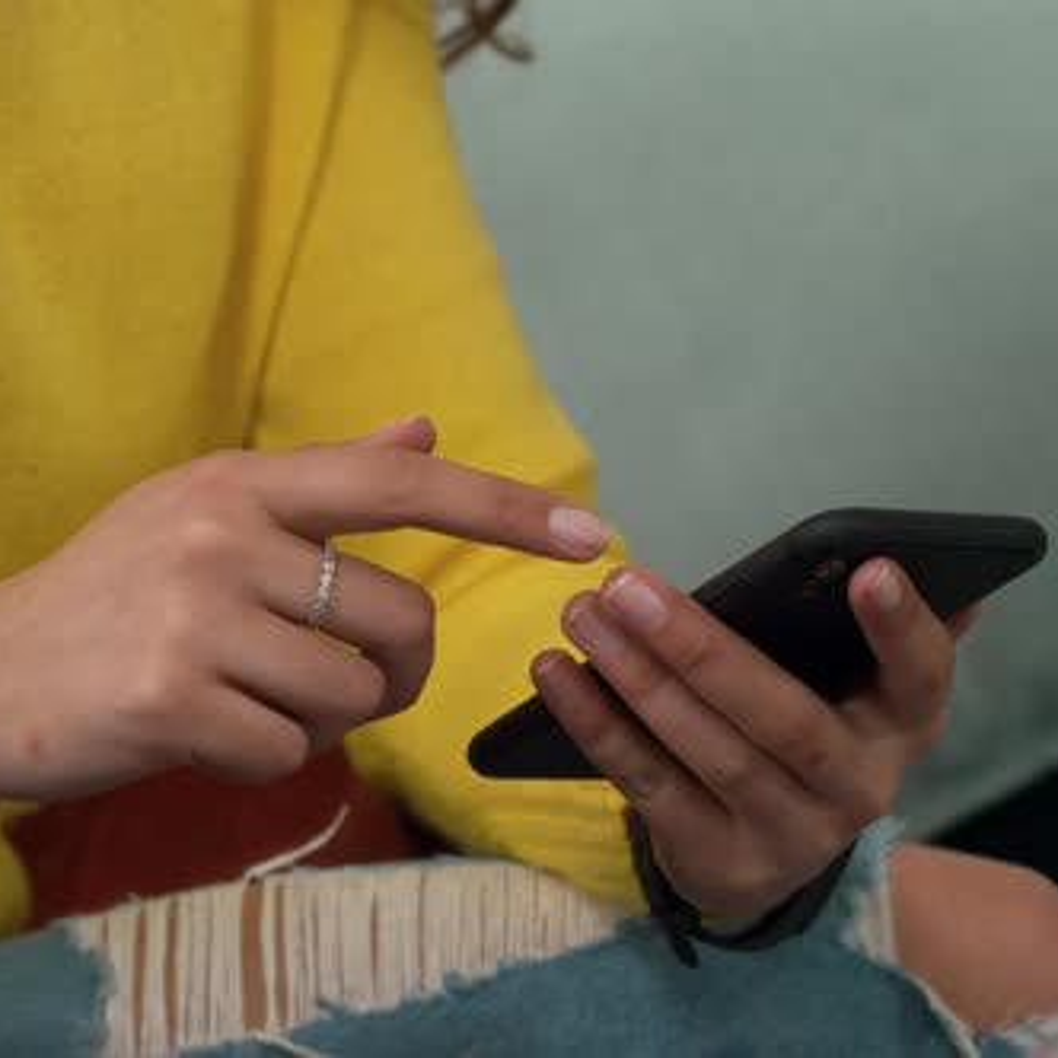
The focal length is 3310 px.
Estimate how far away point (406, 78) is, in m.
1.024
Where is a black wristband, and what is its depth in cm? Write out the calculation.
Position in the image: (744, 938)
Edge pixels: (642, 890), (820, 913)
Span in the image = √((820 - 642)² + (913 - 890)²) = 179 px
Actual span ≈ 4.8 cm
Distance = focal length × actual span / span in the image = 3310 × 4.8 / 179 = 88.8 cm
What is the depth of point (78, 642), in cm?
71.0
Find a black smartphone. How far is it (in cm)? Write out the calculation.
Position in the image: (801, 610)
Edge pixels: (470, 756), (1030, 521)
Span in the image = √((1030 - 470)² + (756 - 521)²) = 607 px
Actual span ≈ 14.0 cm
Distance = focal length × actual span / span in the image = 3310 × 14.0 / 607 = 76.3 cm
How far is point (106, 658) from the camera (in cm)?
70.5
